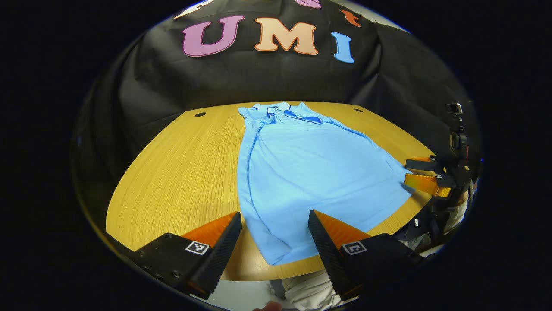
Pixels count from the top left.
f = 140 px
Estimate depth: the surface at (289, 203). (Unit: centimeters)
18.1

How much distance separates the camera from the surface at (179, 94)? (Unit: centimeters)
49.1

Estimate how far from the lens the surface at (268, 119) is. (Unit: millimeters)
414

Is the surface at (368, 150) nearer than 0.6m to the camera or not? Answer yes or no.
Yes

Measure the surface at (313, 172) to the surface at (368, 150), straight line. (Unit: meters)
0.179

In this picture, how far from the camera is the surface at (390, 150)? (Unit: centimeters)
30.2

